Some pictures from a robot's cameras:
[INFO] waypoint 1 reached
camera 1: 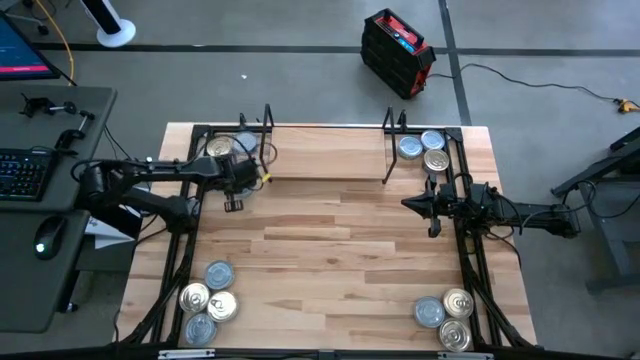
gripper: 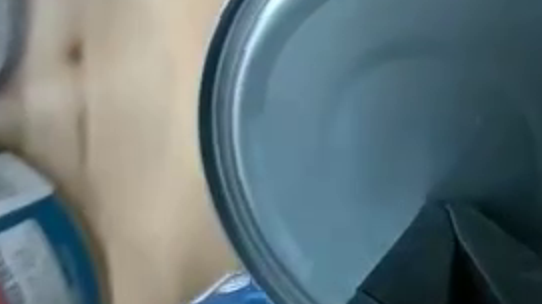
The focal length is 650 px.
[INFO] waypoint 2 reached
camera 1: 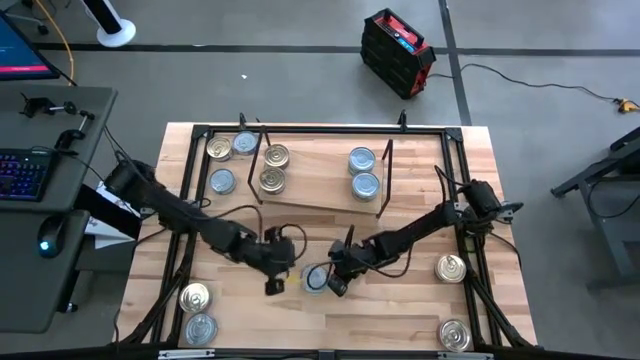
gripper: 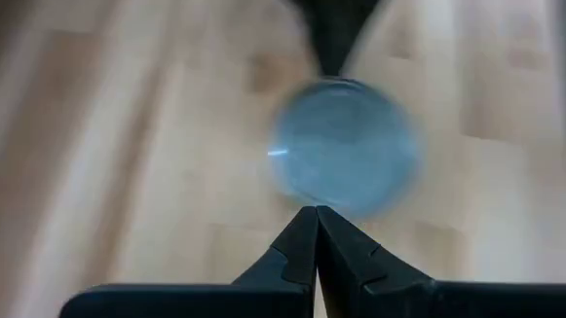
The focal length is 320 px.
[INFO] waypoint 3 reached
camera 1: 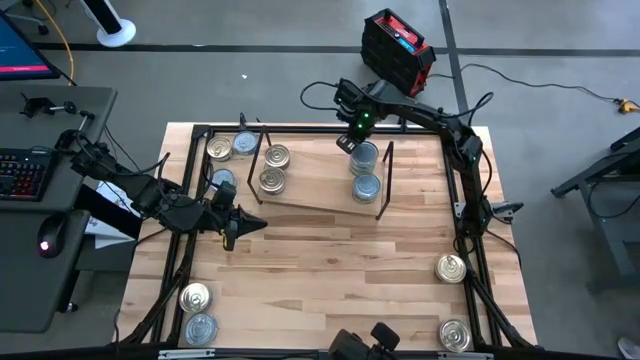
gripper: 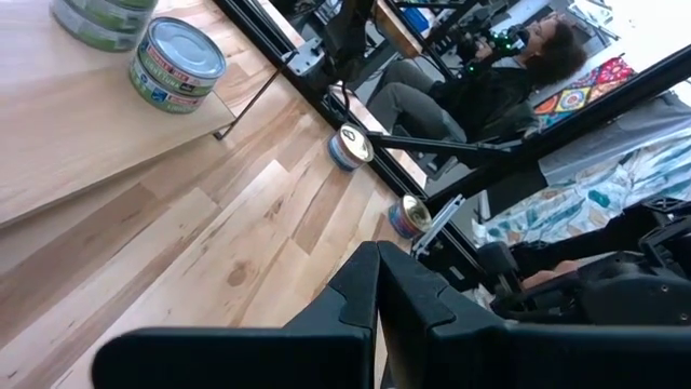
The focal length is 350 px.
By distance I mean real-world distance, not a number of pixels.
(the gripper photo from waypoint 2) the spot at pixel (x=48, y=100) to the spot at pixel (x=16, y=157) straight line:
1.5 inches
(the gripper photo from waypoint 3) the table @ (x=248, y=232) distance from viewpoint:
17.8 inches
